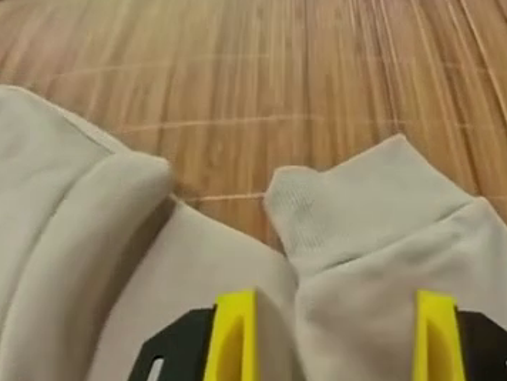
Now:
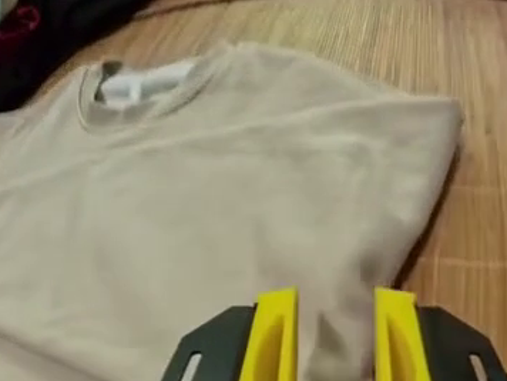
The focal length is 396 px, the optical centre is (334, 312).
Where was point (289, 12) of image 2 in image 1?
[39, 13]
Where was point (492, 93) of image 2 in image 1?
[269, 110]
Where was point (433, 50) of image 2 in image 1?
[200, 49]
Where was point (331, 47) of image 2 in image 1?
[71, 65]
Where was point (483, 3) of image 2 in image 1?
out of view
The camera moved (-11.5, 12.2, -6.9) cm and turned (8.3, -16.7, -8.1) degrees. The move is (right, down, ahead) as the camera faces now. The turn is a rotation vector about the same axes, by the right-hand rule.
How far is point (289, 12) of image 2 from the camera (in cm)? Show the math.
Match in image 1: (39, 13)
Lens distortion: too large to triangulate
Estimated depth ≈ 48.5 cm
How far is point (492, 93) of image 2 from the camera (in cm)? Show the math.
Match in image 1: (269, 110)
Lens distortion: too large to triangulate
Estimated depth ≈ 37.0 cm
